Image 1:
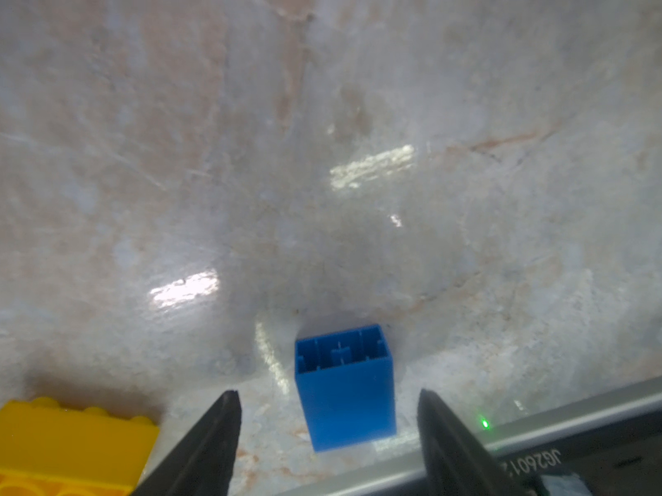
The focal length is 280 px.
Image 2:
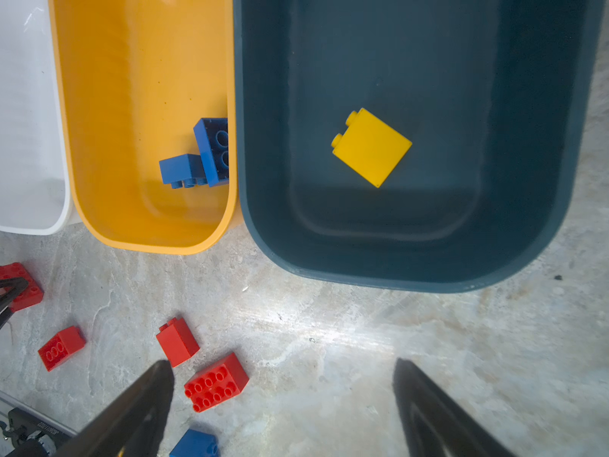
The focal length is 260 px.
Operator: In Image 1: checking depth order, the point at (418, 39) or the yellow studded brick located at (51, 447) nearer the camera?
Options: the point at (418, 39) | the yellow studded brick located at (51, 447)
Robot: the point at (418, 39)
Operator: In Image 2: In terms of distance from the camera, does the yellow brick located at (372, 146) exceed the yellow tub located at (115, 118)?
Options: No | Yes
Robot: No
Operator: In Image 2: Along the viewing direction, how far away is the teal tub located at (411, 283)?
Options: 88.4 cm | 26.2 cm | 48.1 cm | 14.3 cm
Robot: 14.3 cm
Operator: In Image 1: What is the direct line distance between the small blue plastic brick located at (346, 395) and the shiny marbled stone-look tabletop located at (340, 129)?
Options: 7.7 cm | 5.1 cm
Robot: 7.7 cm
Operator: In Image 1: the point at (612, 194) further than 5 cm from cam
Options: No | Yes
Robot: Yes
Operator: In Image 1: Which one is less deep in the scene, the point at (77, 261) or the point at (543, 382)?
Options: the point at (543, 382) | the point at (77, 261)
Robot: the point at (77, 261)
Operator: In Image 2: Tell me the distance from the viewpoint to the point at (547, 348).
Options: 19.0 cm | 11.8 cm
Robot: 19.0 cm
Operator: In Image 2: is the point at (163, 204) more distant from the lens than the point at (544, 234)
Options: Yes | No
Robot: Yes
